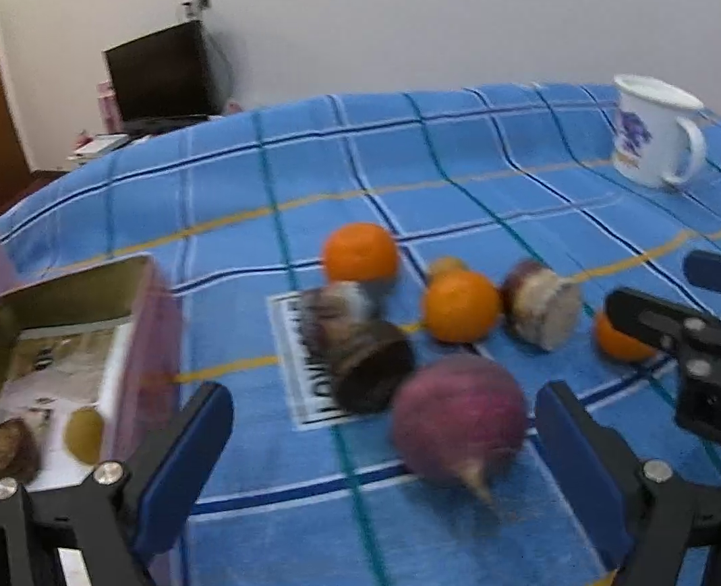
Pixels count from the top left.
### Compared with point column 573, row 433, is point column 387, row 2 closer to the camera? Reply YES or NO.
NO

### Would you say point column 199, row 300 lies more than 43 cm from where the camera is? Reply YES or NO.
NO

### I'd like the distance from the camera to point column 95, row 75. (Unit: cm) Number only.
194.0

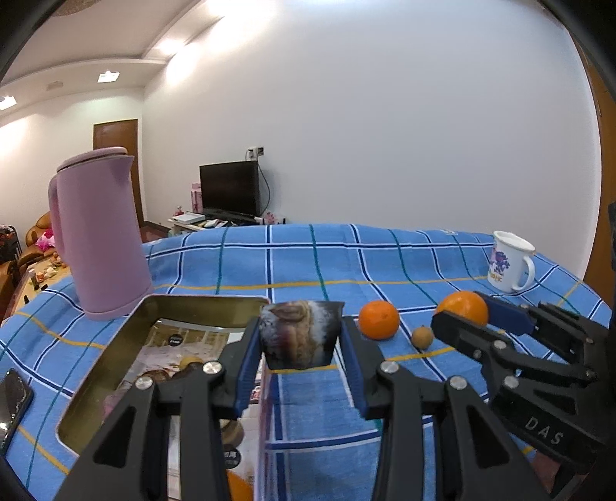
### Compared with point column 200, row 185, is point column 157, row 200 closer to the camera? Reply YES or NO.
NO

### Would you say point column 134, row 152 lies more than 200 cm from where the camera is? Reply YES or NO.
YES

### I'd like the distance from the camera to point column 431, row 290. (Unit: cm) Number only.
33.5

